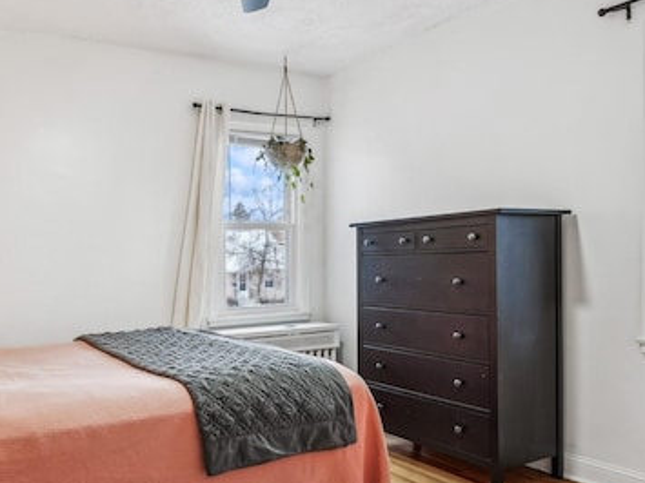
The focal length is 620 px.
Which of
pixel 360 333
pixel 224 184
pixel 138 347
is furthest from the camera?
pixel 224 184

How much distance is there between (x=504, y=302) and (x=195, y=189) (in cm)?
229

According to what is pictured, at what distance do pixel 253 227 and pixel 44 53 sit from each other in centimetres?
185

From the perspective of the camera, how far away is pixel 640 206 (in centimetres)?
300

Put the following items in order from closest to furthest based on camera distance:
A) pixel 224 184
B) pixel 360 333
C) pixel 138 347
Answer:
pixel 138 347 → pixel 360 333 → pixel 224 184

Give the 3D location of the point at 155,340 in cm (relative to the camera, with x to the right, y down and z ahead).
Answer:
(-85, 50, 307)

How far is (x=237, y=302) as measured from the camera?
4626 mm

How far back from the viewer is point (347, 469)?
7.43 feet

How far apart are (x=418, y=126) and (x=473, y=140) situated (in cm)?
50

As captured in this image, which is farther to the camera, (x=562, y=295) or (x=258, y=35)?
(x=258, y=35)

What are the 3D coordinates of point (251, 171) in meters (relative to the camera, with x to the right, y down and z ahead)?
(-0.55, -0.53, 4.75)

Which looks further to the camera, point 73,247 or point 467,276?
point 73,247

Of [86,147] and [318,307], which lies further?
[318,307]

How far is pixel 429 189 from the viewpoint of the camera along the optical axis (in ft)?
13.5

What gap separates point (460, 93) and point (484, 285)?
145cm

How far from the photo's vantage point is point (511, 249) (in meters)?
3.03

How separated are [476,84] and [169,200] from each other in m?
2.15

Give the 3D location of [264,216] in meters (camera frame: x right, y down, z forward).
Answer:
(-0.46, -0.19, 4.80)

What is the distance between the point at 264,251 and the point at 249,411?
2.80m

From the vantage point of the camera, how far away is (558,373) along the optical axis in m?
3.25

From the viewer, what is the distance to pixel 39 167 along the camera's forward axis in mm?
3848

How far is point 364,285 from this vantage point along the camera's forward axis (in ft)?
12.5

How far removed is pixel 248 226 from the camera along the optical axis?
4.68 meters
